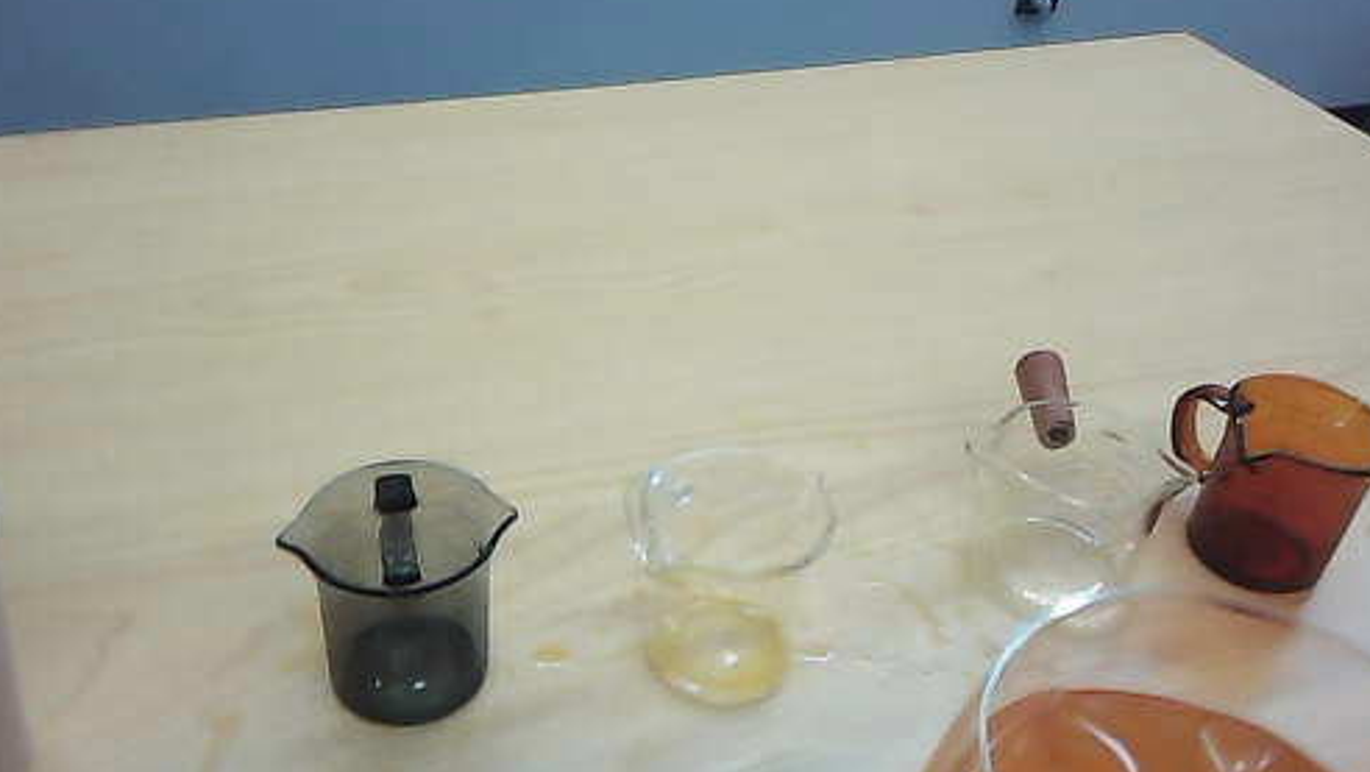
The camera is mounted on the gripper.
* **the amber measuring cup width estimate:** 7.4 centimeters
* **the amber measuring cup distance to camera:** 43.8 centimeters
